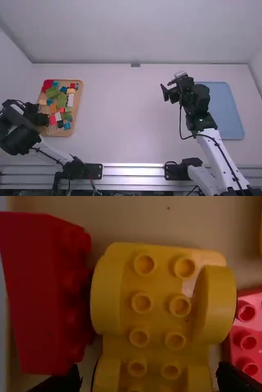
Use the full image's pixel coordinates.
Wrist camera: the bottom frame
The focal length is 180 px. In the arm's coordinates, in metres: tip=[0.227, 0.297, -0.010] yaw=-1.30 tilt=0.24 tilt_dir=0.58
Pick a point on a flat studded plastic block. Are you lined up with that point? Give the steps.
Flat studded plastic block: pixel (261, 334)
Spot straight below the gripper: (149, 373)
Error right in the picture ≈ 0.059 m
Error up in the picture ≈ 0.020 m
Picture right, in the arm's axes = (cos(yaw), sin(yaw)) = (cos(-1.30), sin(-1.30)) = (0.267, -0.964)
Picture up, in the arm's axes = (-sin(yaw), cos(yaw)) = (0.964, 0.267)
Move = error right × picture right + error up × picture up = 0.059 × (0.267, -0.964) + 0.020 × (0.964, 0.267) = (0.035, -0.052) m
Goal = tip + move = (0.227, 0.297) + (0.035, -0.052) = (0.262, 0.245) m
Distance to move = √(0.035² + (-0.052)²) = 0.063 m
Lined up (within 0.02 m)? 0.063 ≥ 0.02, so no
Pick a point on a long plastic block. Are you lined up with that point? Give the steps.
Long plastic block: pixel (43, 292)
Spot straight below the gripper: (149, 373)
Error right in the picture ≈ -0.037 m
Error up in the picture ≈ 0.046 m
Picture right, in the arm's axes = (cos(yaw), sin(yaw)) = (cos(-1.30), sin(-1.30)) = (0.267, -0.964)
Picture up, in the arm's axes = (-sin(yaw), cos(yaw)) = (0.964, 0.267)
Move = error right × picture right + error up × picture up = -0.037 × (0.267, -0.964) + 0.046 × (0.964, 0.267) = (0.034, 0.048) m
Goal = tip + move = (0.227, 0.297) + (0.034, 0.048) = (0.261, 0.345) m
Distance to move = √(0.034² + 0.048²) = 0.059 m
Lined up (within 0.02 m)? 0.059 ≥ 0.02, so no
